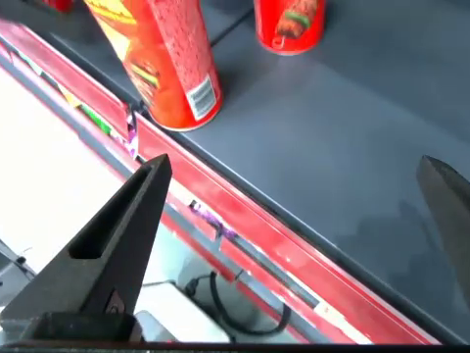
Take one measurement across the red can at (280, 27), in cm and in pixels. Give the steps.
Actual size ≈ 6.0 cm
Endpoints: (257, 27), (322, 27)
Size in pixels = 322 - 257 = 65 px
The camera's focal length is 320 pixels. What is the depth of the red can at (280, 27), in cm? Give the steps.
Depth = focal length * actual size / size in pixels = 320 * 6.0 / 65 = 29.5 cm
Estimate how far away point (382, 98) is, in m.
0.283
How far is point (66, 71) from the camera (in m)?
0.337
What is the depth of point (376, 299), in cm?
21.0
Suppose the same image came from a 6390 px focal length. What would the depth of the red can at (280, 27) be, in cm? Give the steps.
Depth = focal length * actual size / size in pixels = 6390 * 6.0 / 65 = 589.8 cm
